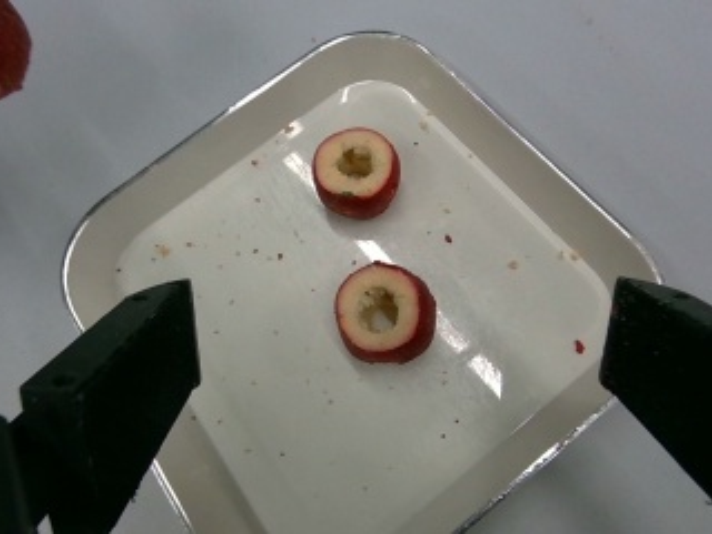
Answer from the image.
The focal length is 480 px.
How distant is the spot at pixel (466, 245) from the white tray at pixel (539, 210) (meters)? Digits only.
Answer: 0.027
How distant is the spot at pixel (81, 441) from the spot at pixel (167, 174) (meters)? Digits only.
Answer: 0.129
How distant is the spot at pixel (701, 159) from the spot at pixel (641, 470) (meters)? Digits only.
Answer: 0.105
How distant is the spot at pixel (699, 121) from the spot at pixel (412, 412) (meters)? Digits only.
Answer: 0.142
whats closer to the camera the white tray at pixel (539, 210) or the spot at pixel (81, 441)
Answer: spot at pixel (81, 441)
